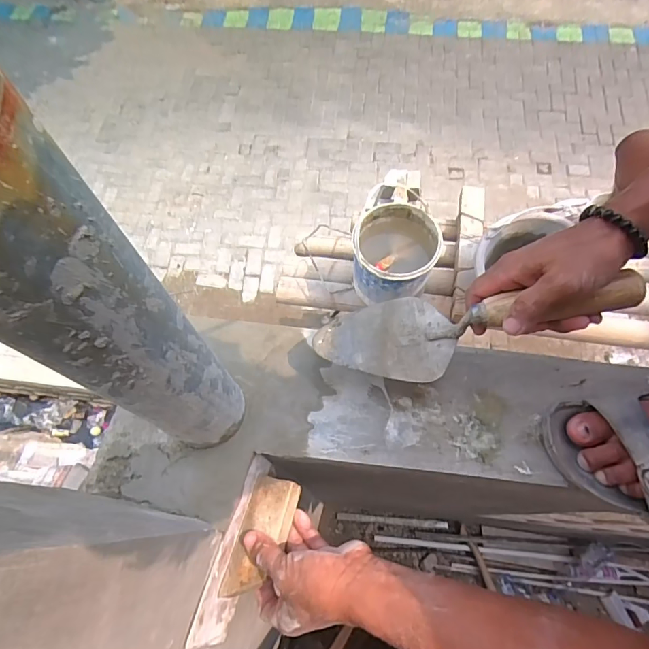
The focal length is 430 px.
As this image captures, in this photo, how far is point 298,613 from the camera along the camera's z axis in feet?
1.109

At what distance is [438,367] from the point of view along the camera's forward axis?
15.94 inches

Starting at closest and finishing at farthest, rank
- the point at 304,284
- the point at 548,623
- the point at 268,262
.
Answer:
the point at 548,623, the point at 304,284, the point at 268,262

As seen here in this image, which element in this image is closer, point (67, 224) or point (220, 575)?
point (67, 224)

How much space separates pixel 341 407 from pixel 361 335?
0.077 metres

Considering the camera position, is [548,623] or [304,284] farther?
[304,284]

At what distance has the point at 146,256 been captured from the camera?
2.614m

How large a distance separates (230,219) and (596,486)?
101.13 inches

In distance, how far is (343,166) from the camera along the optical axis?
2.644 metres

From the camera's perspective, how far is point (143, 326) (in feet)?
0.721

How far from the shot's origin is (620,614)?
1625 millimetres

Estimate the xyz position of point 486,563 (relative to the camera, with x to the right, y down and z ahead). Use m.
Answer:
(0.646, 0.952, 1.724)

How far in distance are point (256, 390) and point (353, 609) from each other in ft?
0.694

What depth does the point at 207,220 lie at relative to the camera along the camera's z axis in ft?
8.760

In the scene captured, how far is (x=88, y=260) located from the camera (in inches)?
6.70

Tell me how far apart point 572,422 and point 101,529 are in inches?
15.45

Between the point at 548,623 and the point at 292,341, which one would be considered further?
the point at 292,341

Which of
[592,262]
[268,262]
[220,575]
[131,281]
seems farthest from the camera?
[268,262]

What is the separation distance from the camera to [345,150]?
270.8 centimetres

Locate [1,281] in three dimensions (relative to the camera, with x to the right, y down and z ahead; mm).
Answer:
(-109, -14, 147)

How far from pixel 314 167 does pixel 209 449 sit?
8.191 feet

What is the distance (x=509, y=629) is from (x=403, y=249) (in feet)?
2.636

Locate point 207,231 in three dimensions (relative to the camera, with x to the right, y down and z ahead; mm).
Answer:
(-691, -547, 2551)
